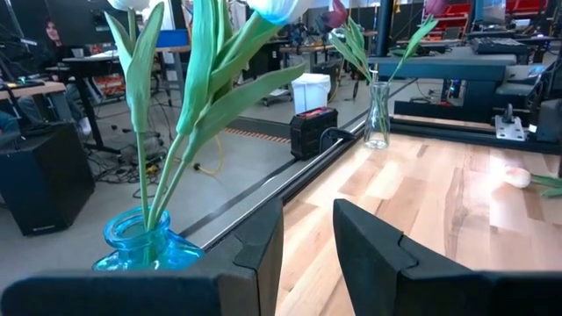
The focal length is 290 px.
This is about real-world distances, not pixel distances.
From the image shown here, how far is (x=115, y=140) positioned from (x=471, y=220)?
3.36 meters

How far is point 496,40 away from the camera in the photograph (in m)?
1.11

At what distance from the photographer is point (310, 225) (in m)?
0.40

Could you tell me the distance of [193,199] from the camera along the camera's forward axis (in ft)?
6.84

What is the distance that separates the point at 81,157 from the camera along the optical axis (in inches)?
83.56

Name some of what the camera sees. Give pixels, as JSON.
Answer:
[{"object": "clear glass vase", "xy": [378, 118]}]

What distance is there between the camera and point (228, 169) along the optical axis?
2527 millimetres

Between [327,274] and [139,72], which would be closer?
[139,72]

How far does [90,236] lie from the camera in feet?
5.71

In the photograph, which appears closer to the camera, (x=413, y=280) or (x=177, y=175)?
(x=413, y=280)

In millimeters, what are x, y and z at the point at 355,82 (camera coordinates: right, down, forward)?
(1304, -1418, 5176)

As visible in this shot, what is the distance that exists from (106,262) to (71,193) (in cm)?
216.5

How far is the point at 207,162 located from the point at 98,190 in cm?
90.1

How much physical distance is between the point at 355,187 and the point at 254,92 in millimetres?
353

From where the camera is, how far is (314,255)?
1.145ft

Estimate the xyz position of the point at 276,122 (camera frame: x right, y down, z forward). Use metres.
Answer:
(-0.097, -0.500, 3.723)

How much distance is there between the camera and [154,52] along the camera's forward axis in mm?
222

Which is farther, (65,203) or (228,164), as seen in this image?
(228,164)
